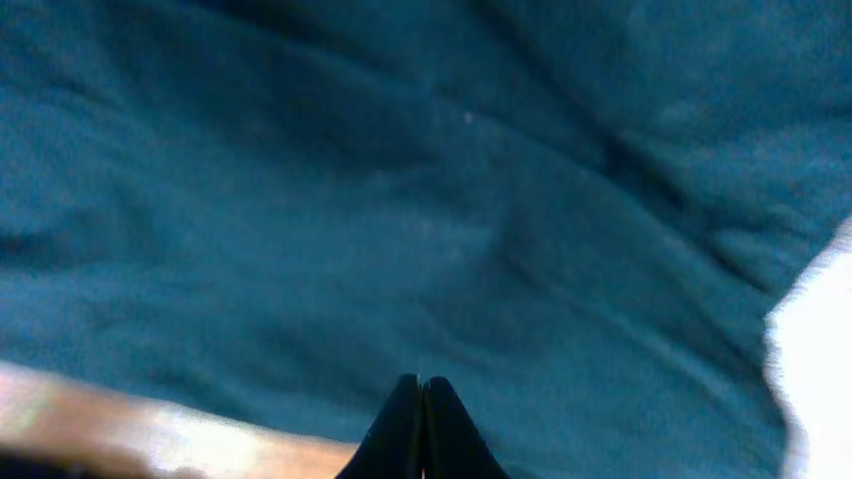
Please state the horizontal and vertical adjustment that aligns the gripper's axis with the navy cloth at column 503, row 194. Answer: right by 2.8 cm; up by 2.2 cm
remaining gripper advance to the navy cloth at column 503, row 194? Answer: around 7.4 cm
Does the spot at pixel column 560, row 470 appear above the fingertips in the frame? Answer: no
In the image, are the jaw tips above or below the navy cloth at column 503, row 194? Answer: below
